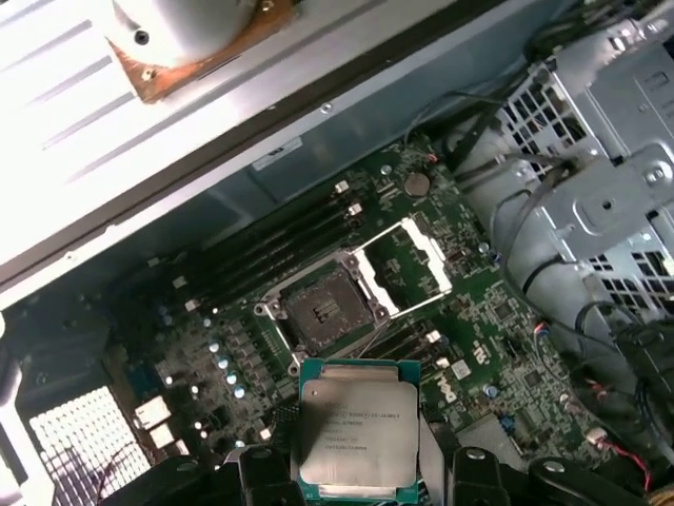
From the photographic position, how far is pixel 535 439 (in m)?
0.328

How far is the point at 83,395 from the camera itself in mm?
273

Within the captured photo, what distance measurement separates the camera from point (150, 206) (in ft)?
0.627

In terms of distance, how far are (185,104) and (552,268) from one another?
34.6 cm

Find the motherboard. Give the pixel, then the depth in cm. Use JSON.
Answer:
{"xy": [474, 315], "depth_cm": 33.4}

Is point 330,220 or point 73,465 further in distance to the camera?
point 330,220

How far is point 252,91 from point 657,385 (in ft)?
1.233

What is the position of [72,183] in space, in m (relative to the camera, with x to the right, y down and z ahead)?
(-0.233, -0.065, 0.367)

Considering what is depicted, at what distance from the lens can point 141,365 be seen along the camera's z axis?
0.335 m

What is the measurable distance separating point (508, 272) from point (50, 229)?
15.36 inches

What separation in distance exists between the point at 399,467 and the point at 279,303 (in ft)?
0.651

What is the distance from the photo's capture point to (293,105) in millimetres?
192

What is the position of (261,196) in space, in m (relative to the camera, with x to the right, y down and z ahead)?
(-0.051, -0.042, 0.291)

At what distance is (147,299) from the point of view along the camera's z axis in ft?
1.107

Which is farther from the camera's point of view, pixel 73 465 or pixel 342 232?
pixel 342 232

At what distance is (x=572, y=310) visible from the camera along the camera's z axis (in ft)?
1.139

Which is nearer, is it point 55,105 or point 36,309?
point 36,309

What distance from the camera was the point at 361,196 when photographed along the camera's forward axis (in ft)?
1.124

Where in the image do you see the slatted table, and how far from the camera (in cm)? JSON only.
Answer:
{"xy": [75, 147], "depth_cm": 36.9}
